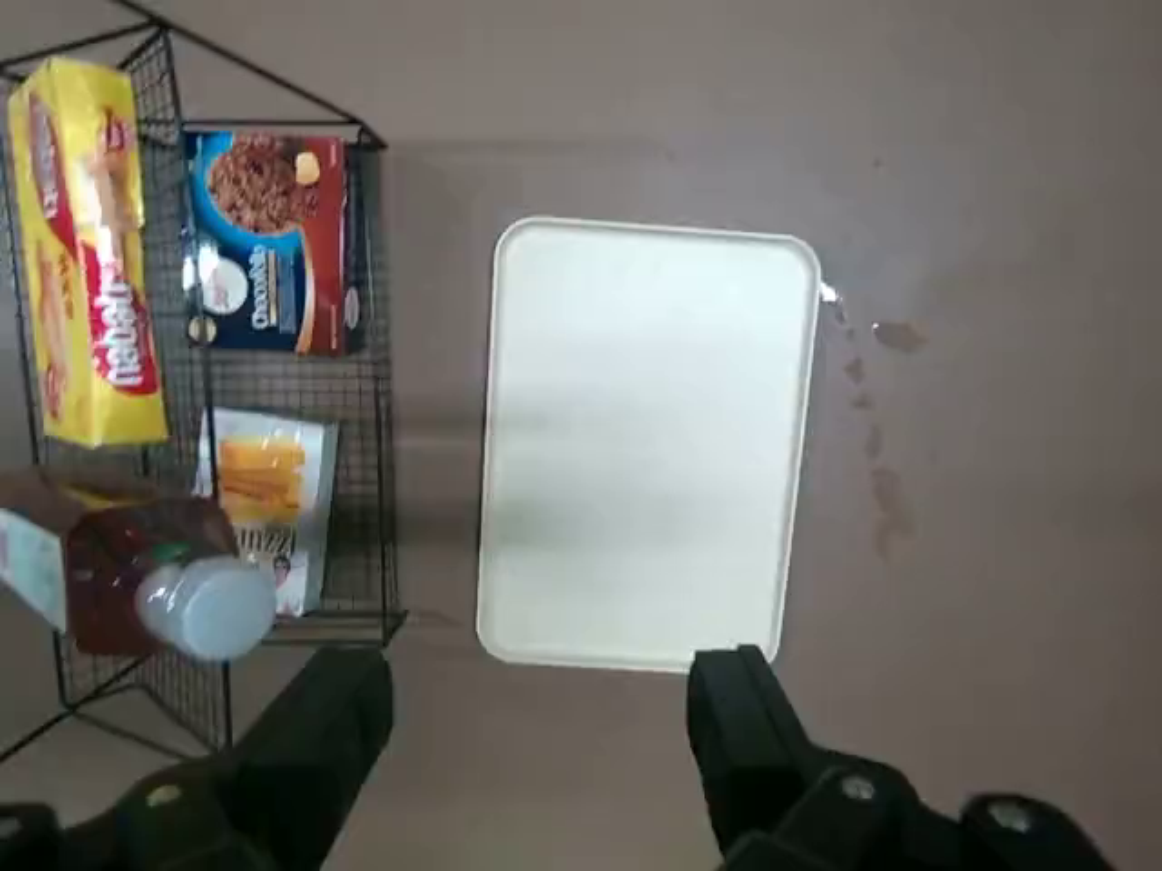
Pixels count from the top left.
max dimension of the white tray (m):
0.387
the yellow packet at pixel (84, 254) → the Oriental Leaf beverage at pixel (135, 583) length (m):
0.184
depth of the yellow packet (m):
0.364
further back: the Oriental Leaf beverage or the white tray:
white tray
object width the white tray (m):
0.274
